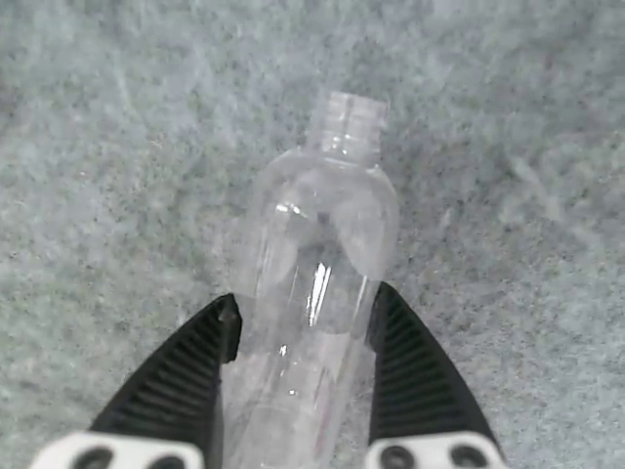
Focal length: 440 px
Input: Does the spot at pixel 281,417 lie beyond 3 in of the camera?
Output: Yep
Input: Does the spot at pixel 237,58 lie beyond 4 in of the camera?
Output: Yep
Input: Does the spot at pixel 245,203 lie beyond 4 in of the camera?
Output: Yep
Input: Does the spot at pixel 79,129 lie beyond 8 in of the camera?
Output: Nope
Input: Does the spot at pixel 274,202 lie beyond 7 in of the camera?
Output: Nope
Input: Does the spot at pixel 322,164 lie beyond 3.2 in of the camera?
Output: Yep
